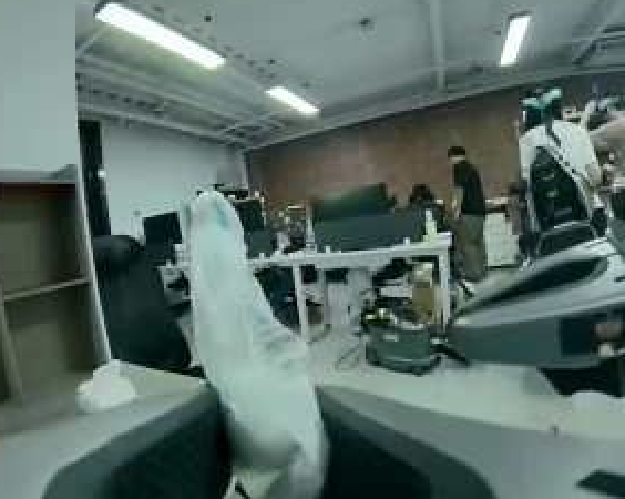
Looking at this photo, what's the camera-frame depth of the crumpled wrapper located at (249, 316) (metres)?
0.10
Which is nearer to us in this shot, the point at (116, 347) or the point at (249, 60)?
point at (116, 347)
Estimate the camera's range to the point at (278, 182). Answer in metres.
5.33
